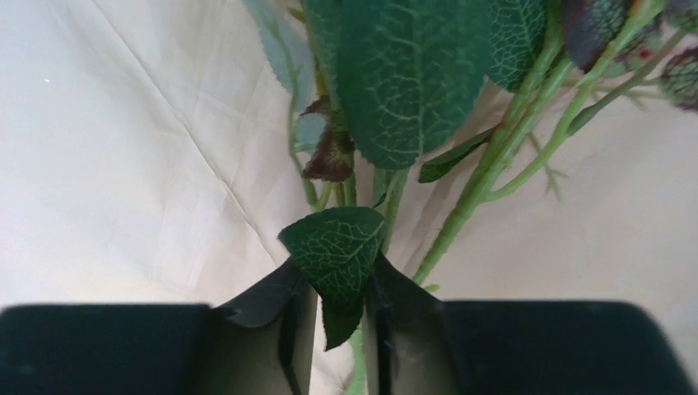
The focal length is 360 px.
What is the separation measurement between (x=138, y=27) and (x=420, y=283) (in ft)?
0.436

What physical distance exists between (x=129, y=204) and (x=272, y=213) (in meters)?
0.053

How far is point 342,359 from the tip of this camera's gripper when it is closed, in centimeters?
7.8

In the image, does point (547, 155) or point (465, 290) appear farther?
point (465, 290)

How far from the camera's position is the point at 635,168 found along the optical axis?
12.4 cm

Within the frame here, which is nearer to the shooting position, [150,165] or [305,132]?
[305,132]

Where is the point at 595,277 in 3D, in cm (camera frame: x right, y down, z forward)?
(10.6, 3.2, 14.9)

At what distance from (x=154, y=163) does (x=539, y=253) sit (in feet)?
0.500

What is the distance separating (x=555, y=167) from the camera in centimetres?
12.5

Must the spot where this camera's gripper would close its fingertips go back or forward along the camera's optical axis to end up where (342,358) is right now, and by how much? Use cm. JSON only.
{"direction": "forward", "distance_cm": 4.1}

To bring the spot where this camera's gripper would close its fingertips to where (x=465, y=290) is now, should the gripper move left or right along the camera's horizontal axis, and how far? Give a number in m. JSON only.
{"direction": "right", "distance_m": 0.057}

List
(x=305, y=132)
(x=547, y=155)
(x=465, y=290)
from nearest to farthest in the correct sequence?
(x=305, y=132) → (x=547, y=155) → (x=465, y=290)

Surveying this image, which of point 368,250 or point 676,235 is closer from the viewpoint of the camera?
point 368,250

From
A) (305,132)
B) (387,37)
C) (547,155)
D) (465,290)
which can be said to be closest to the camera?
(387,37)

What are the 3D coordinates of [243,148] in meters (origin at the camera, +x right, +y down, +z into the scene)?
(-0.036, -0.019, 0.128)

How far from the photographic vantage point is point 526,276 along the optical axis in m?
0.152

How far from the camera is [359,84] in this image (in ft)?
0.262

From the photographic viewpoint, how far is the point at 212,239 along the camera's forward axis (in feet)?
0.486

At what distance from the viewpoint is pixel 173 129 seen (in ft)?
0.390

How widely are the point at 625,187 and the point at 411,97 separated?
101 mm

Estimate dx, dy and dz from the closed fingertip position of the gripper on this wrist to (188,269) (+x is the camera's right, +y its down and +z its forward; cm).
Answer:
(-6.5, 1.1, 0.5)

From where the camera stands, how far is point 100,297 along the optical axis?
153mm

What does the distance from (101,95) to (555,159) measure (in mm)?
149

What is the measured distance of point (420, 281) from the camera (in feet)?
0.494

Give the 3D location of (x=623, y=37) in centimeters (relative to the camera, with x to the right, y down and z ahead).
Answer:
(6.6, -3.9, 8.3)

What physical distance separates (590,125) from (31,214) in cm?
19.6

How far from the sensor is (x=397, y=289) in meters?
0.089
